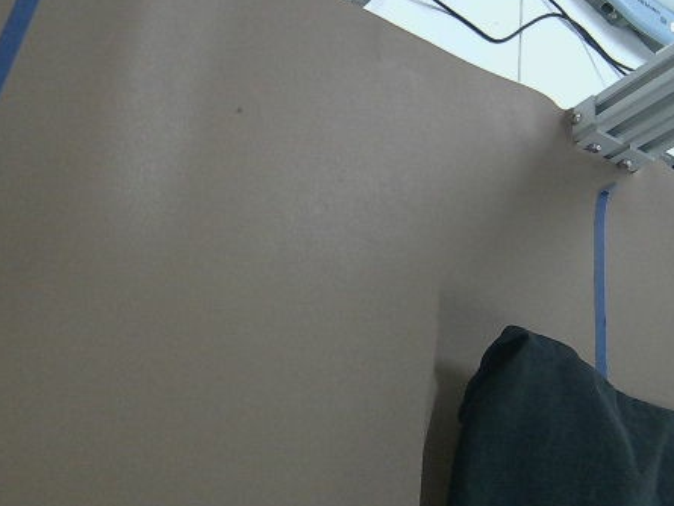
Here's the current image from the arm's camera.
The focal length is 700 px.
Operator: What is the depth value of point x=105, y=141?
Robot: 35.8 cm, roughly.
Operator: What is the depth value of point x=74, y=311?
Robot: 32.4 cm, roughly.
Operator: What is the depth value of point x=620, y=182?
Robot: 54.3 cm, roughly.
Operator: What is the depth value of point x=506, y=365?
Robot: 40.4 cm, roughly.
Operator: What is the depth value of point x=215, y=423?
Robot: 33.7 cm, roughly.
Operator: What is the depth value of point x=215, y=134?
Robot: 39.1 cm, roughly.
